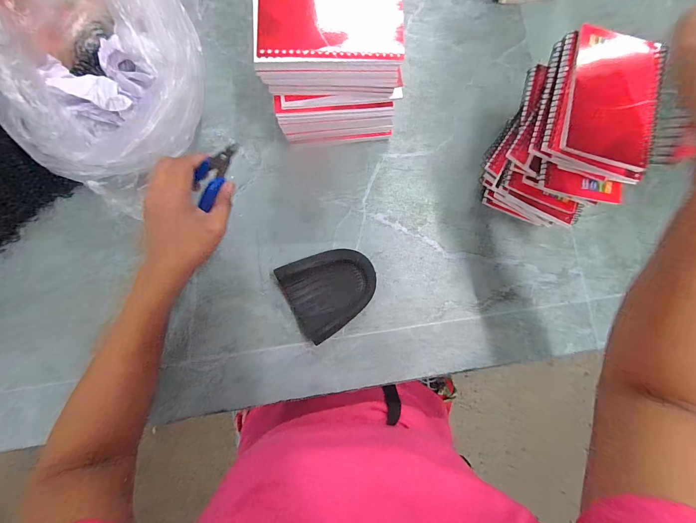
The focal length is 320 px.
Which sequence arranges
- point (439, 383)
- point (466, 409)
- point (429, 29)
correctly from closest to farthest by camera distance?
1. point (429, 29)
2. point (439, 383)
3. point (466, 409)

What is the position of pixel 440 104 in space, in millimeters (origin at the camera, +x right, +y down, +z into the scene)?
(128, -218, 443)

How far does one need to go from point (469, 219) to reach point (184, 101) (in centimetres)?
36.4

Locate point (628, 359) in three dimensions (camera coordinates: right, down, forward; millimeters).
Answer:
(230, 80, 262)

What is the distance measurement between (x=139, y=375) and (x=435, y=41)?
55.5 cm

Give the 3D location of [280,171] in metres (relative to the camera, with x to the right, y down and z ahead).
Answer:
(-0.088, -0.117, 0.418)

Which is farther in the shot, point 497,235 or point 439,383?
point 439,383

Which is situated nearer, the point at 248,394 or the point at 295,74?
the point at 295,74

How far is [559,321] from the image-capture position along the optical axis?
41.2 centimetres

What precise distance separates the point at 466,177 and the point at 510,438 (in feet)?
4.040

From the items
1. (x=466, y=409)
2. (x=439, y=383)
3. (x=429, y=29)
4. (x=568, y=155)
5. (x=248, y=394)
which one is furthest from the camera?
(x=466, y=409)

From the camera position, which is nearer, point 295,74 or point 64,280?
point 295,74

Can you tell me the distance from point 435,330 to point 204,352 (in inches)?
11.48

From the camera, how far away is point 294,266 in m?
0.392

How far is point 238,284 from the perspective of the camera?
0.403 metres

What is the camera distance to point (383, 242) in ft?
1.360

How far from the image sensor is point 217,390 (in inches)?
15.38

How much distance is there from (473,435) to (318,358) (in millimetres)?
1176

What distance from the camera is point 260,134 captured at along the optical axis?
426 mm

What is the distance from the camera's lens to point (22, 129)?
0.363 metres

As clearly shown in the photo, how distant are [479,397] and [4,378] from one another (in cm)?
138.2

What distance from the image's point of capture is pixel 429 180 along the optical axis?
1.398ft

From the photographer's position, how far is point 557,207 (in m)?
0.357
